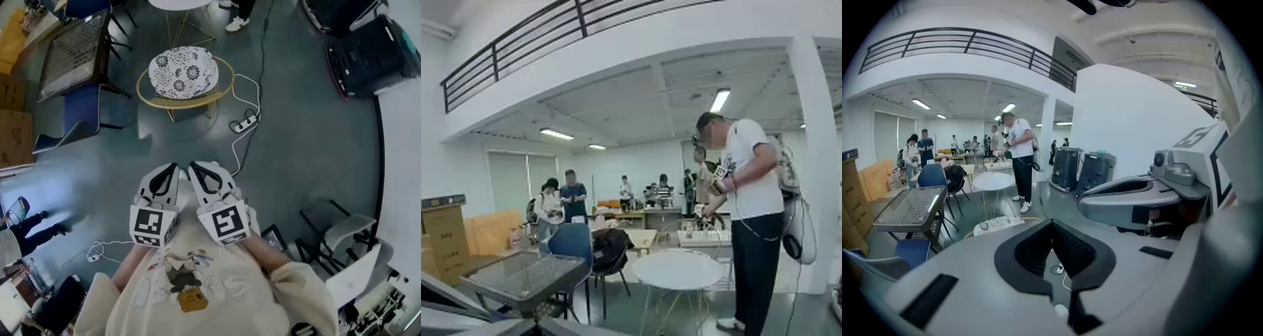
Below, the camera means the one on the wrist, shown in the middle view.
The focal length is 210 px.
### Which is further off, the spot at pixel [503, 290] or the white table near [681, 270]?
the white table near [681, 270]

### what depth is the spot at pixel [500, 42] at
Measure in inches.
~91.2 inches

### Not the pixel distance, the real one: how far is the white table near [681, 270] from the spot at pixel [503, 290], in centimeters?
~93.1 centimeters

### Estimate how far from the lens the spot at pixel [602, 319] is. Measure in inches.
~57.8 inches

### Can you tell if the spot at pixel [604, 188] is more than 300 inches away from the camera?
nope

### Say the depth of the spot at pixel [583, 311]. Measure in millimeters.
~1553 millimeters

